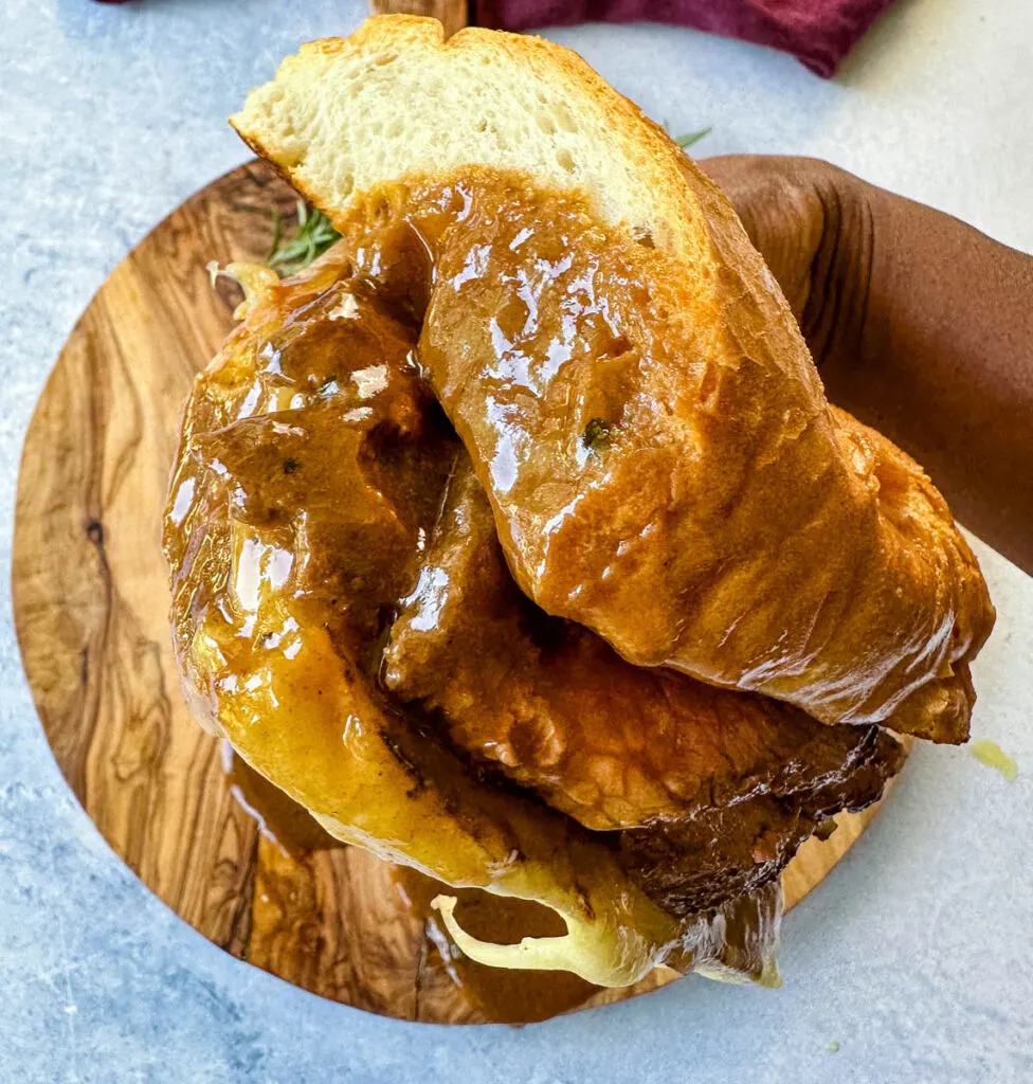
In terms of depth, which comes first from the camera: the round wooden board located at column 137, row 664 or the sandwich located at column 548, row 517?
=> Pretty sure it's the sandwich.
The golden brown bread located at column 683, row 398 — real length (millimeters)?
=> Approximately 159 millimeters.
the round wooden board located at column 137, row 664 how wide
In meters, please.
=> Close to 0.222 meters.
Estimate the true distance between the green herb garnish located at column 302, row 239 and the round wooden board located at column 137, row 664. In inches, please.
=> 4.9 inches or so.
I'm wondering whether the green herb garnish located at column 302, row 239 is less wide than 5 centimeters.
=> Yes
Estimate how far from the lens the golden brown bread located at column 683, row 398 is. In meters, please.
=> 0.260 meters.
